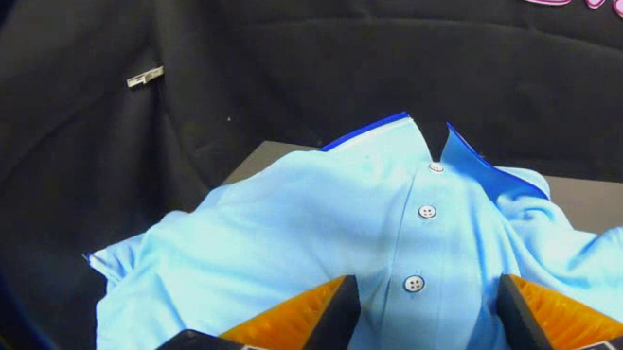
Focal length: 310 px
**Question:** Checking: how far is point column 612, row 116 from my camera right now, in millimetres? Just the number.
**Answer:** 440

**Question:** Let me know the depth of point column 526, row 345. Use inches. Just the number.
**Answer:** 2.8

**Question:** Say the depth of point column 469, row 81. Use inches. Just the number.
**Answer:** 22.7

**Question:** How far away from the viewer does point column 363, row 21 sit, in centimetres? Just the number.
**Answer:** 58.1

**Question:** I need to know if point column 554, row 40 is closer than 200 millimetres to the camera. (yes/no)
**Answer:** No

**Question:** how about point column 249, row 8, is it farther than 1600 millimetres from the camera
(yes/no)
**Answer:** No

